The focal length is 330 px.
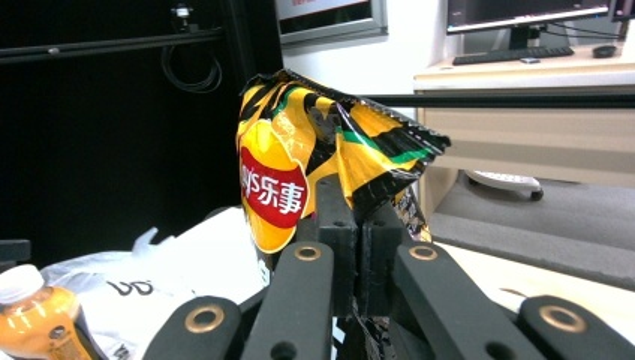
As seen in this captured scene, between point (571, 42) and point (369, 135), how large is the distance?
6.025 ft

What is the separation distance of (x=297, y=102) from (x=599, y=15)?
167.2 centimetres

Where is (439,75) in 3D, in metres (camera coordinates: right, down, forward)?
(0.490, -0.414, 1.294)

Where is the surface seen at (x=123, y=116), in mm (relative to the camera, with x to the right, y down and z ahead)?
(-768, -252, 1286)

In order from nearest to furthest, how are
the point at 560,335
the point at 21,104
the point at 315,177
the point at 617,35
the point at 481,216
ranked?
the point at 560,335 → the point at 315,177 → the point at 21,104 → the point at 617,35 → the point at 481,216

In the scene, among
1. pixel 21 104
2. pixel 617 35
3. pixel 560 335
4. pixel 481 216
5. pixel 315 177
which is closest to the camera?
pixel 560 335

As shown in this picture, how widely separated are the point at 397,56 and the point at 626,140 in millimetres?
838

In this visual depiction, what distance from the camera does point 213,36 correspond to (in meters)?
1.46

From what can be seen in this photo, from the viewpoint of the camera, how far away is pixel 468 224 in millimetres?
1563

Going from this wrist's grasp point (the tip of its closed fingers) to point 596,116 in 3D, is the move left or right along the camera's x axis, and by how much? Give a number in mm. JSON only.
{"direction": "right", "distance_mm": 919}

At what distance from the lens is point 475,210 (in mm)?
1663

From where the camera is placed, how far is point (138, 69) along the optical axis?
130.5 cm

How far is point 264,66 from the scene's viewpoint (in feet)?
4.98

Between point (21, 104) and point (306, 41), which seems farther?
point (306, 41)

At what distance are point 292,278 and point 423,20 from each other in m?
1.52

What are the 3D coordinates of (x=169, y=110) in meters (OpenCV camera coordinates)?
(-0.647, -0.306, 1.429)

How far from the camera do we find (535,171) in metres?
1.26

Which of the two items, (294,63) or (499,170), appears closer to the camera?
(499,170)

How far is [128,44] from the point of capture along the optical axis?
123.5 cm

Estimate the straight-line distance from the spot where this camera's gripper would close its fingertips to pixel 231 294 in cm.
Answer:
40.0

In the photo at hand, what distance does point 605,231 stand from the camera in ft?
4.51

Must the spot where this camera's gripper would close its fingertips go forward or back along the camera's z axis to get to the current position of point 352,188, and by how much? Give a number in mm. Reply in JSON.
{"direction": "back", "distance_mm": 22}

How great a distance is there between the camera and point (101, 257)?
590 mm

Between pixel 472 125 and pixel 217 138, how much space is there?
117.6 centimetres

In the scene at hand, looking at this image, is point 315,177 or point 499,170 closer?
point 315,177

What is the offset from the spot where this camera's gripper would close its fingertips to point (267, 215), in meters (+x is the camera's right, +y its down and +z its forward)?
(-0.029, 0.008, 0.020)

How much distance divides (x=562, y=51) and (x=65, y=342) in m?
1.62
